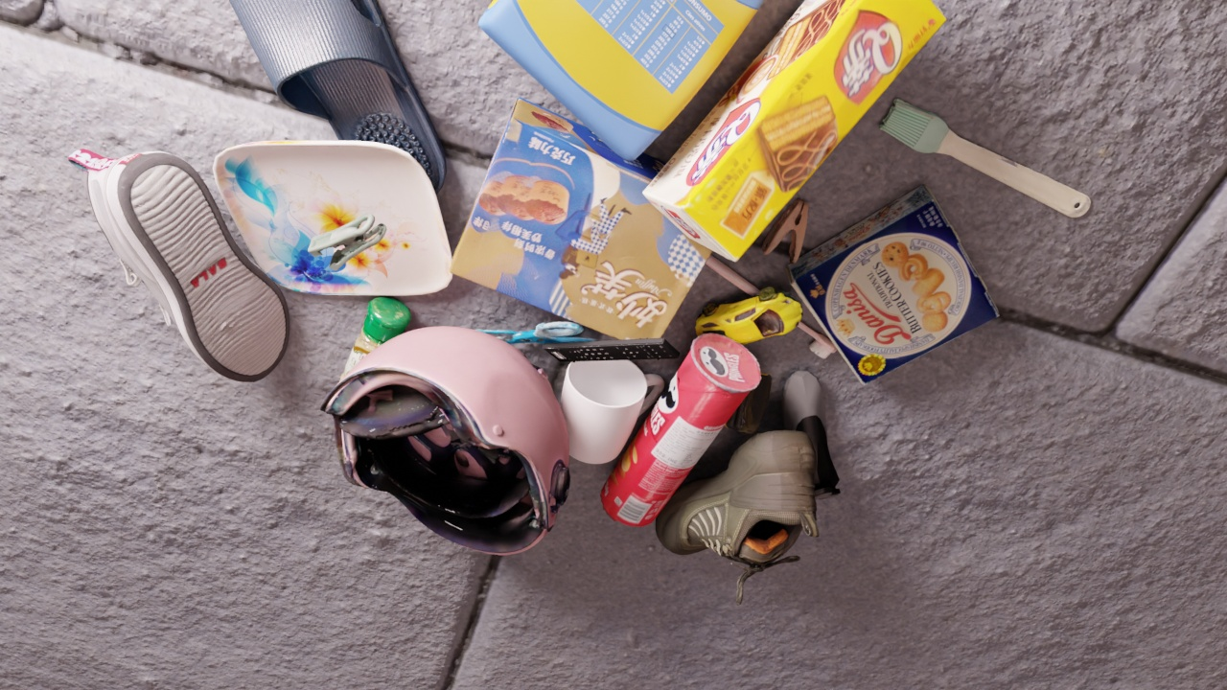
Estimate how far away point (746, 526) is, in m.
0.857
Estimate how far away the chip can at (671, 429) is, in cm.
88.8
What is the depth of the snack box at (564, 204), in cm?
78.4
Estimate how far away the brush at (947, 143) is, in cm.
77.5
